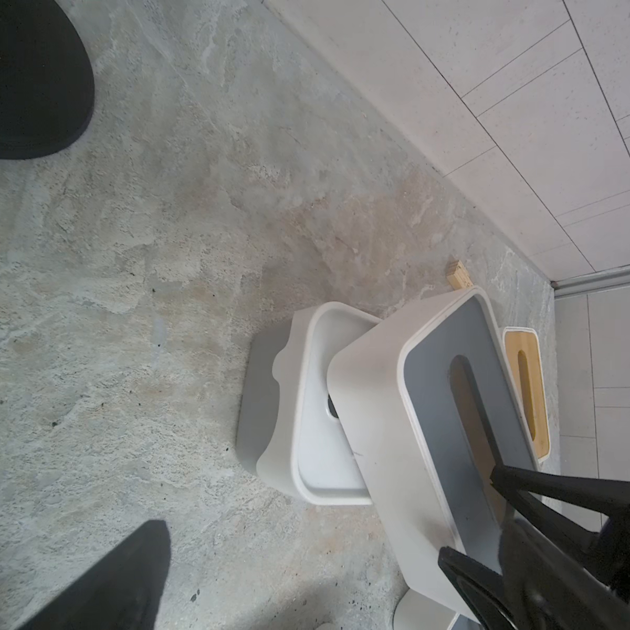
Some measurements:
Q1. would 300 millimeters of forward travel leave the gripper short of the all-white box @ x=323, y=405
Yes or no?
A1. No

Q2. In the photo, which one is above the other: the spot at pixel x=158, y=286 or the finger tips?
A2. The spot at pixel x=158, y=286

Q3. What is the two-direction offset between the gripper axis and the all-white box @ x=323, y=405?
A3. 9 millimeters to the left, 55 millimeters down

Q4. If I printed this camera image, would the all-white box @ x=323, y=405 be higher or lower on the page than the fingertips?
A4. Higher

